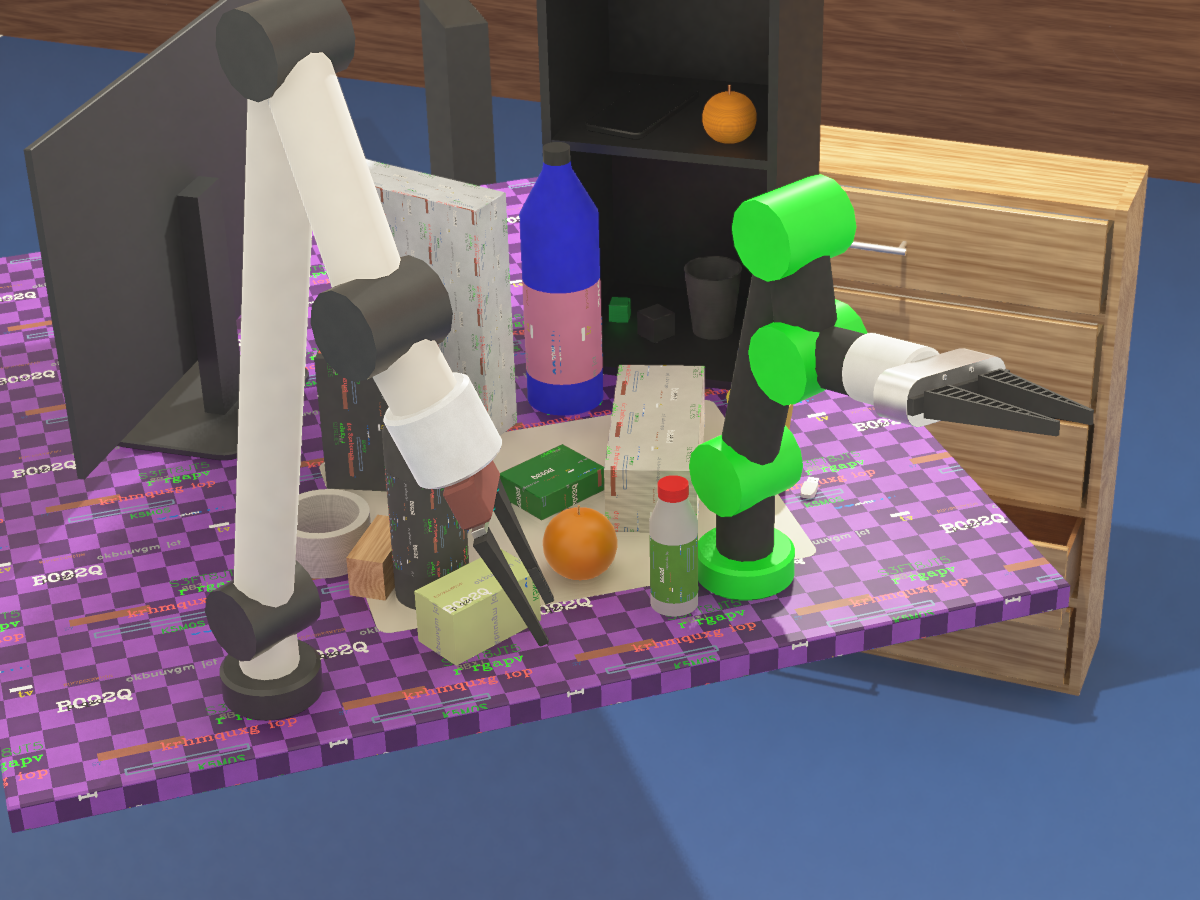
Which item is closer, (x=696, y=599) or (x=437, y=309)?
(x=437, y=309)

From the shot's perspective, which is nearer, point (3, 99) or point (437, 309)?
point (437, 309)

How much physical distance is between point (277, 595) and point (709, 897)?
1.39 meters

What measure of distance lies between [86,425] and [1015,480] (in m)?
1.65

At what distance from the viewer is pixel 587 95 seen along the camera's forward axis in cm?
263.9

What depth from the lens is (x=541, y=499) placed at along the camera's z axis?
236.8cm

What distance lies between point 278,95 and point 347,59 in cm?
7.1

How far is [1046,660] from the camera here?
11.861 ft

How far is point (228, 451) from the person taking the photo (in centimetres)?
250.6

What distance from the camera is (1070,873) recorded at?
3.27 meters

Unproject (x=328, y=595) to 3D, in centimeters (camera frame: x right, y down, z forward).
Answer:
(-27.3, 14.6, 226.9)

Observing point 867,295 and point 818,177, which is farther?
point 867,295

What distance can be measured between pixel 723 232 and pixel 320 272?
537 millimetres

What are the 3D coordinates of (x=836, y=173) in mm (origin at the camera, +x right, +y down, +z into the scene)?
(352, -411, 3353)

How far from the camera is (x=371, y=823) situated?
11.177 feet

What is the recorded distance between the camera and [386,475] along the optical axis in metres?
2.19

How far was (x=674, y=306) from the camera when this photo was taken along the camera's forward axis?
9.144ft
